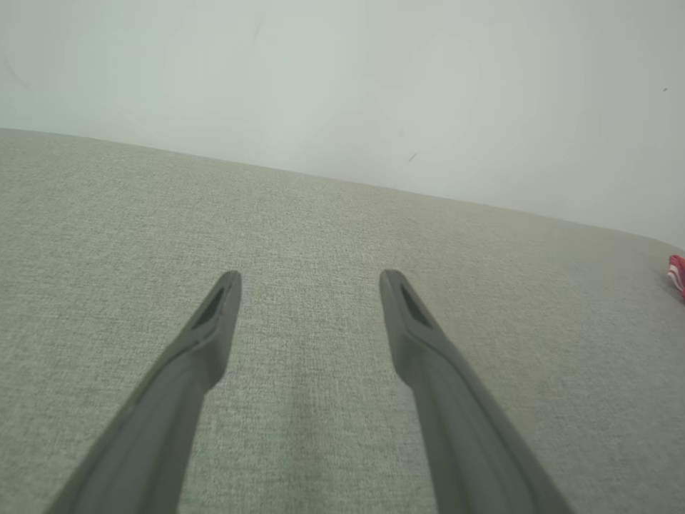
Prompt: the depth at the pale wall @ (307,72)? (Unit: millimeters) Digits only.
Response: 488

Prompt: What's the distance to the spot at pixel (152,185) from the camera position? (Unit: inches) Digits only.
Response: 10.9

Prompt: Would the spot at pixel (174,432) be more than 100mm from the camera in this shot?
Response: no

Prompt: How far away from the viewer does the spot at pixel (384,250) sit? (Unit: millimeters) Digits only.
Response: 282

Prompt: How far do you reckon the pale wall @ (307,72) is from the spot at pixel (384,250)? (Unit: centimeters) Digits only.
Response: 33.7

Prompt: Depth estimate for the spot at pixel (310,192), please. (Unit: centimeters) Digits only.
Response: 34.8

